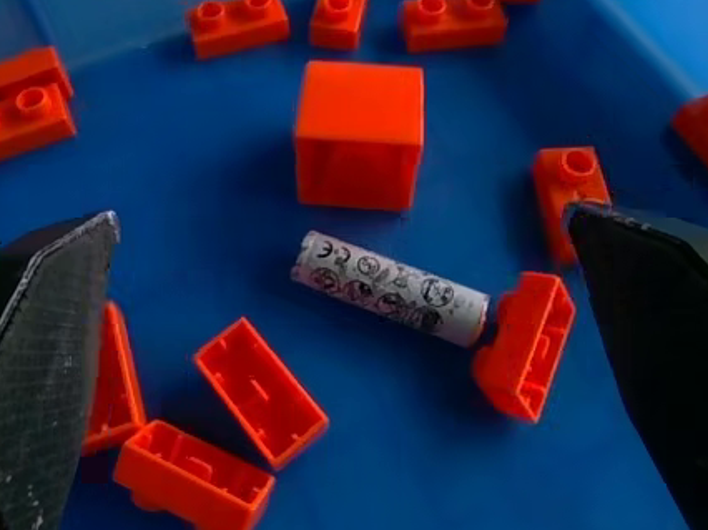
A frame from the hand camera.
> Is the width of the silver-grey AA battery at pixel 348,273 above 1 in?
no
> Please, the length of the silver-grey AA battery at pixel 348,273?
approx. 4.7 cm
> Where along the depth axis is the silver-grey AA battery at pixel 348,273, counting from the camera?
approx. 16.2 cm
